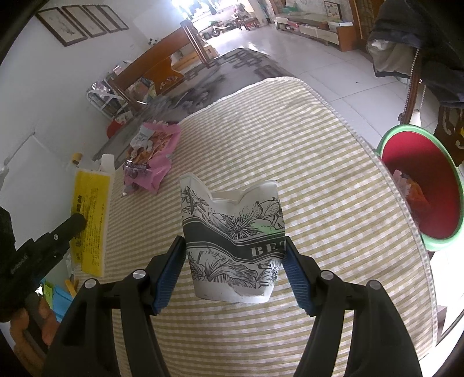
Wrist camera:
Prompt: Would a person carrying the crumpled pink snack wrapper over to the crushed white paper cup have to move it toward the right or the left side of the photo?
Response: Right

Prompt: Look at the crumpled pink snack wrapper. Is the crushed white paper cup farther from the camera than that, or closer?
Response: Closer

Prompt: Does the crushed white paper cup exceed the width that fits between gripper fingers opened to 40 millimetres? Answer yes or no.
Response: Yes

Prompt: Starting from the crushed white paper cup, which way in the image do you go to reach the crumpled pink snack wrapper: up or down?
Response: Up

